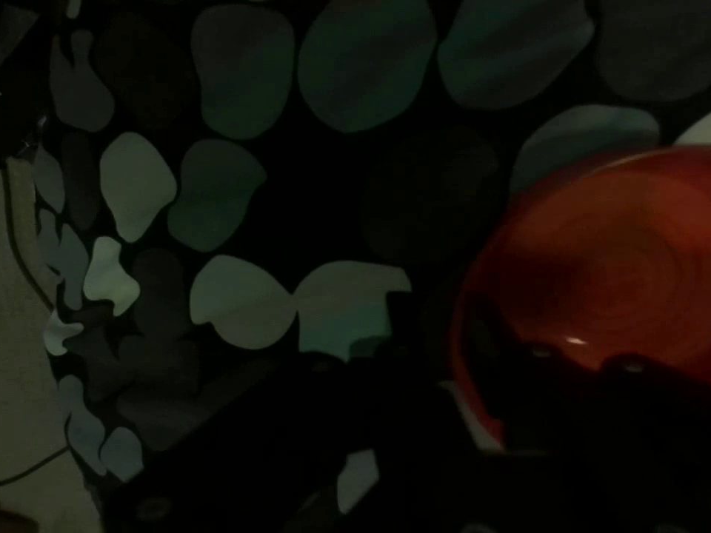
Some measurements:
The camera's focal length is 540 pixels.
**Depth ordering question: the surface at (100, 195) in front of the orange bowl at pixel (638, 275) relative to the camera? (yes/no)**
No.

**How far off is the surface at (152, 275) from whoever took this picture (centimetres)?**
26.9

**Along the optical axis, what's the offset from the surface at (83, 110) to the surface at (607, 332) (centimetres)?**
-6.8

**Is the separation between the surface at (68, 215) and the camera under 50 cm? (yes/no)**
Yes.

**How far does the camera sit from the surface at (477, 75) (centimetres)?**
18.3

